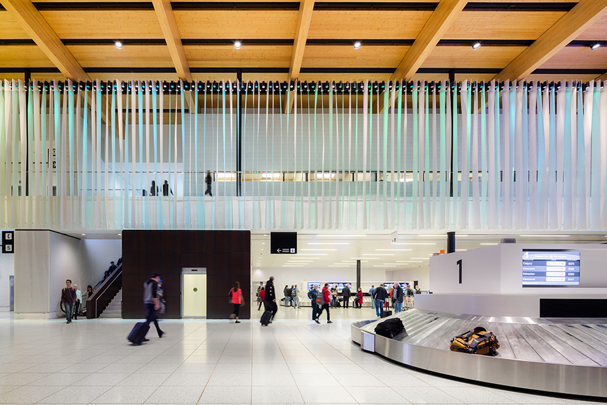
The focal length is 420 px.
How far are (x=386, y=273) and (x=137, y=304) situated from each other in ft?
98.9

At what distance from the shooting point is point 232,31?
13.8m

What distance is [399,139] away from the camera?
46.0ft

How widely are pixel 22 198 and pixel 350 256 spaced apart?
61.7ft

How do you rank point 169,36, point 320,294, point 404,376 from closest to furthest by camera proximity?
point 404,376
point 169,36
point 320,294

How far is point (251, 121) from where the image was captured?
1738cm

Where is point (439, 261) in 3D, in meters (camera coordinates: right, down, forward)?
(3.26, 1.42, 10.07)

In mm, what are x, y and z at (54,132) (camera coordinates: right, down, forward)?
(-8235, -2321, 13891)

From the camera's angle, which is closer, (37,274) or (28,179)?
(28,179)

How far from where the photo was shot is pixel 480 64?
15.6m

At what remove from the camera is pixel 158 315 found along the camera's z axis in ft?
54.2

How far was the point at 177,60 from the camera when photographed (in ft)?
45.7

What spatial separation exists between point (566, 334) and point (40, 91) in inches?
637

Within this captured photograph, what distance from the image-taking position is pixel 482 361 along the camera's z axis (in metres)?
5.83

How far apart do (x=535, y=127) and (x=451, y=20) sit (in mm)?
4678

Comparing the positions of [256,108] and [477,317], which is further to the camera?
[256,108]

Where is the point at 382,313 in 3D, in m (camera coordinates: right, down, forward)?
(3.11, 4.36, 16.45)

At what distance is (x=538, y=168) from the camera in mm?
13688

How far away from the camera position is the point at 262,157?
14578 millimetres

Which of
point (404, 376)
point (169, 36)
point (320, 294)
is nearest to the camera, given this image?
point (404, 376)

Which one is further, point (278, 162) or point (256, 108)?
point (256, 108)

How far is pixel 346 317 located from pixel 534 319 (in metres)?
12.6

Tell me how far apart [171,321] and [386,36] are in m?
12.8
